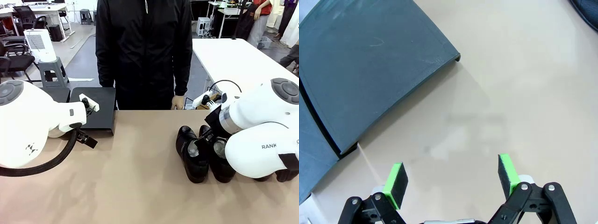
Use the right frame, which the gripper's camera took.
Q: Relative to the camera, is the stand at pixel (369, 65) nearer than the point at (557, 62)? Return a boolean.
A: true
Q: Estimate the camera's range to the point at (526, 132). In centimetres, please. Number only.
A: 23.1
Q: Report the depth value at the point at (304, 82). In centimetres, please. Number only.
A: 19.6
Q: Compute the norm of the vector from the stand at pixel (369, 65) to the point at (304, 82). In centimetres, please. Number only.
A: 13.0
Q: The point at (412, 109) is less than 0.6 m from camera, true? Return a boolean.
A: true
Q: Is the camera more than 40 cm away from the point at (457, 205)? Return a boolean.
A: false
